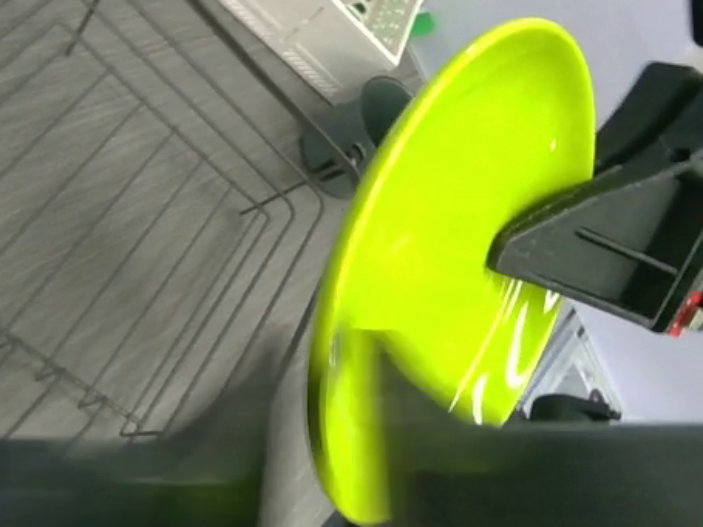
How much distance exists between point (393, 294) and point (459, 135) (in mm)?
49

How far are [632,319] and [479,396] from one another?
6.9 cm

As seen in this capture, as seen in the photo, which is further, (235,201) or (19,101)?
(235,201)

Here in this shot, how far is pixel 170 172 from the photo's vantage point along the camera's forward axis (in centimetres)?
46.7

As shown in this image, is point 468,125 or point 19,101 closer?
point 468,125

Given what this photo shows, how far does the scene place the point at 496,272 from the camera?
21.9 centimetres

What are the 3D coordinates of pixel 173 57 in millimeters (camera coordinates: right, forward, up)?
(-146, 493, 169)

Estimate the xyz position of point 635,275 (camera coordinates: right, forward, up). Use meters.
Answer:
(0.112, 0.240, -0.005)

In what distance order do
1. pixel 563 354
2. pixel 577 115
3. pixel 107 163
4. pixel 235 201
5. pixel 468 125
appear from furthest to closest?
pixel 563 354, pixel 235 201, pixel 107 163, pixel 577 115, pixel 468 125

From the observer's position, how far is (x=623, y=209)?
0.735 ft

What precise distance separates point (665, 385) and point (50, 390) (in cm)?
75.3

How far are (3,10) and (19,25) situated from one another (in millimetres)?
13

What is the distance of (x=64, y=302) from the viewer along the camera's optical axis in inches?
15.42

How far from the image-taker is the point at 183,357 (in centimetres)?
43.9

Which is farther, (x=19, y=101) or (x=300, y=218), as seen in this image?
(x=300, y=218)

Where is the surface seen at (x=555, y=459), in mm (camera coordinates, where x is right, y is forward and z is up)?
(11, 34, -11)

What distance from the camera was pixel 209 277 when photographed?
18.49 inches

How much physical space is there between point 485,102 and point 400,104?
39.5 centimetres

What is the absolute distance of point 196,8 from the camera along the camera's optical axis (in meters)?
0.382

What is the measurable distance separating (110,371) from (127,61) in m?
0.237

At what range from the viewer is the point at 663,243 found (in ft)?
0.774

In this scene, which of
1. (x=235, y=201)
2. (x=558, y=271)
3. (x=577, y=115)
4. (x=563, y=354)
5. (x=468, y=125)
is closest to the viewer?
(x=468, y=125)

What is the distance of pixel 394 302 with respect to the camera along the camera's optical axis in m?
0.181
